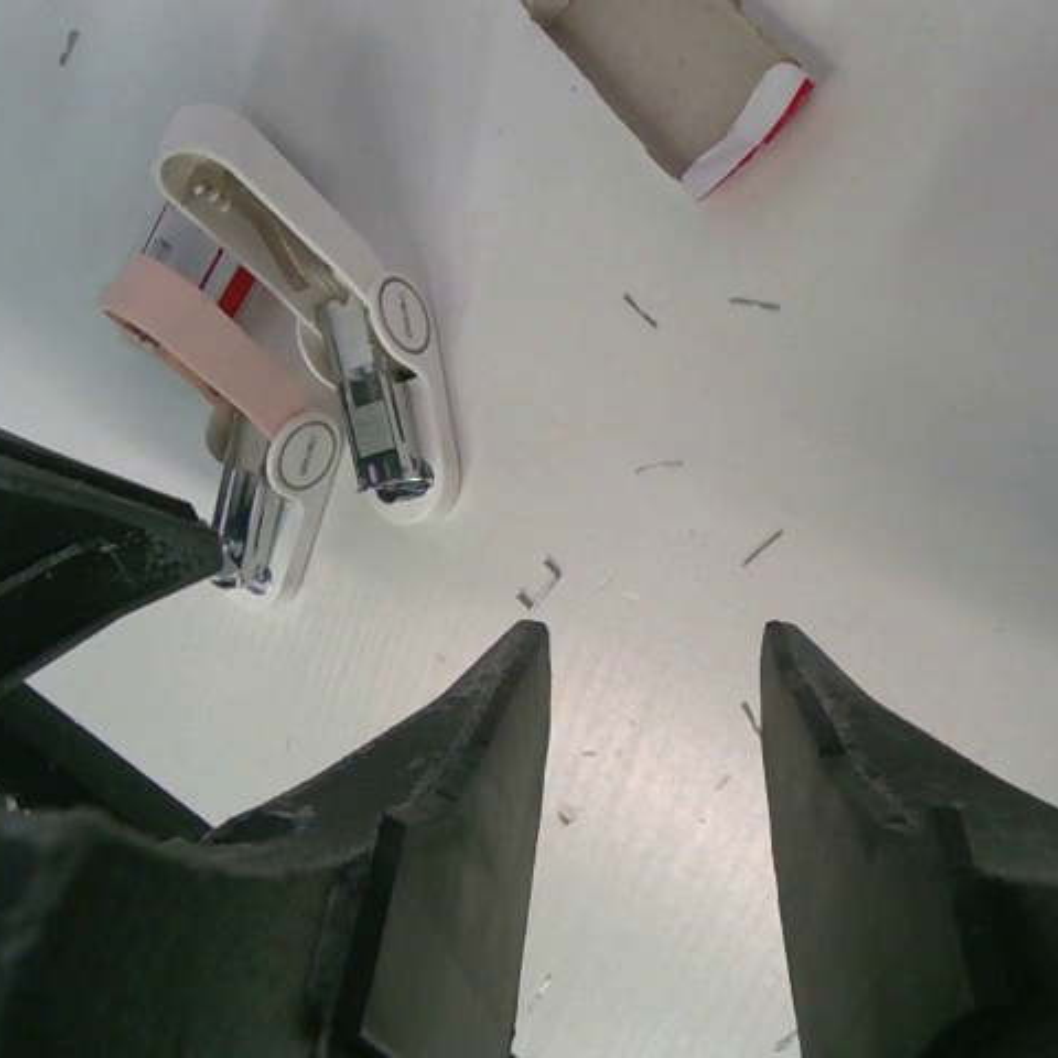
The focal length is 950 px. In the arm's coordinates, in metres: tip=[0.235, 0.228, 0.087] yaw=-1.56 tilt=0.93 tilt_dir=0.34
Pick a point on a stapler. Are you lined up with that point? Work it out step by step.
Stapler: pixel (411, 419)
Going straight down, the gripper lands at: (795, 590)
Error right in the picture ≈ -0.103 m
Error up in the picture ≈ 0.044 m
Picture right, in the arm's axes = (cos(yaw), sin(yaw)) = (cos(-1.56), sin(-1.56)) = (0.011, -1.000)
Picture up, in the arm's axes = (-sin(yaw), cos(yaw)) = (1.000, 0.011)
Move = error right × picture right + error up × picture up = -0.103 × (0.011, -1.000) + 0.044 × (1.000, 0.011) = (0.043, 0.103) m
Target = tip + move = (0.235, 0.228) + (0.043, 0.103) = (0.278, 0.331) m
Length of the move = √(0.043² + 0.103²) = 0.112 m
Lined up (within 0.02 m)? 0.112 ≥ 0.02, so no
